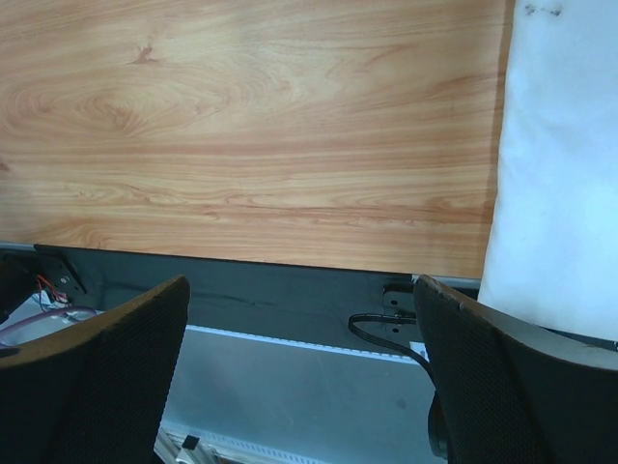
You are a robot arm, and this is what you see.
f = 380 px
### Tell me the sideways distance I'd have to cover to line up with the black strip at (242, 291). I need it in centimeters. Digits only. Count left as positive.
6.8

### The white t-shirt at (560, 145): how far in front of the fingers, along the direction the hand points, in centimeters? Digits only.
8.0

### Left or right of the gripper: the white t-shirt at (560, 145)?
right

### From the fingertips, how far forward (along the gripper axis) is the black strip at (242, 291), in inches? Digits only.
5.4

